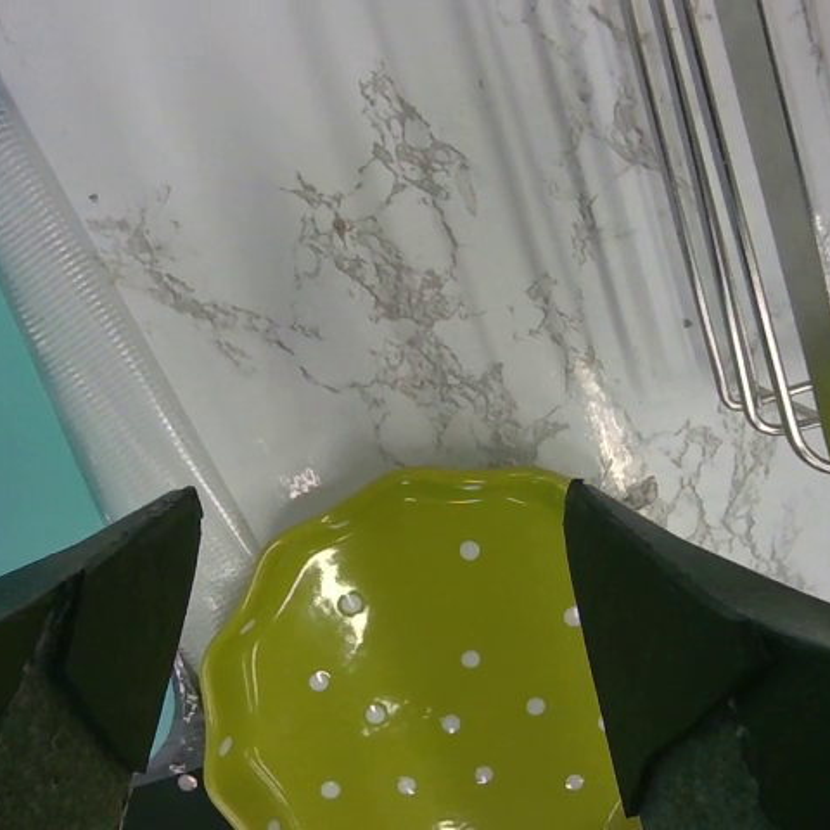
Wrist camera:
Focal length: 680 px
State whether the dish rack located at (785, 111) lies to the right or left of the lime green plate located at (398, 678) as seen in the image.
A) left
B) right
B
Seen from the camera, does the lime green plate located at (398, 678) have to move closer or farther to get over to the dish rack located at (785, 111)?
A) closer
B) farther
A
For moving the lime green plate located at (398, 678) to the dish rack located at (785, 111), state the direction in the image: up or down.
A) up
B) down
A
